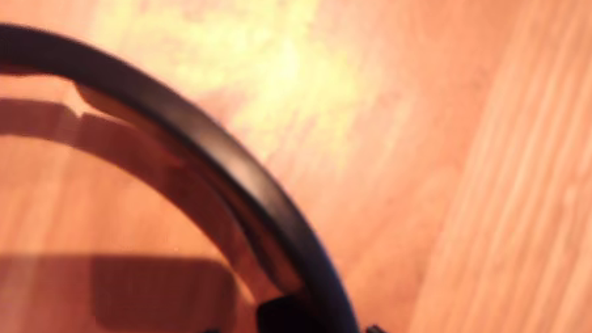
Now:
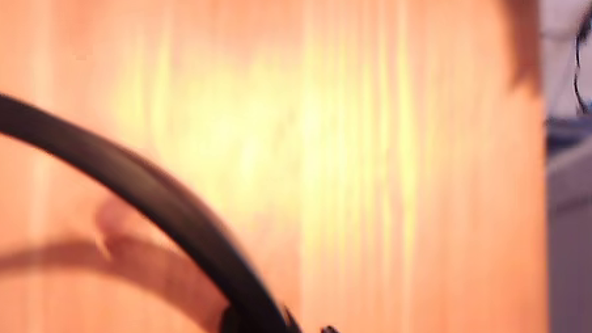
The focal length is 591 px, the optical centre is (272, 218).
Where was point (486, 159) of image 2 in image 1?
out of view
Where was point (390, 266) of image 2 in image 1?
[534, 321]
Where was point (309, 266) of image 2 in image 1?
[432, 287]
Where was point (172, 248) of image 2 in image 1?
hidden
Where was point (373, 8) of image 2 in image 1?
out of view
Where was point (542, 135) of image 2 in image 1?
out of view
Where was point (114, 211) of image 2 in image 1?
hidden
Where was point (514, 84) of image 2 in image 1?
out of view
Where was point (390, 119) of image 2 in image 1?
out of view
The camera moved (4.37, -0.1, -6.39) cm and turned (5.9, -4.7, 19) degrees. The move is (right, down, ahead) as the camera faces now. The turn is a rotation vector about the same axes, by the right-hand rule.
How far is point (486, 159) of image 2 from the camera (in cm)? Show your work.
In image 1: out of view, so can't triangulate
Estimated depth ~ 20.8 cm
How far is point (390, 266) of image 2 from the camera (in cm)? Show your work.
In image 1: (534, 321)
Lens distortion: small
Corrected for the turn = (534, 321) rotated by (-5.9, 4.7, -19) degrees = (630, 284)
Disparity in x = 630 - 390 = 240 px
Pixels from centre = 630 - 272 = 358 px
Depth = (focal length * move right - pixels from centre * move ahead) / disparity = (591 * 4.37 - 358 * (-6.39)) / 240 = (2582.67 - (-2287.62)) / 240 = 4870.29 / 240 = 20.3 cm
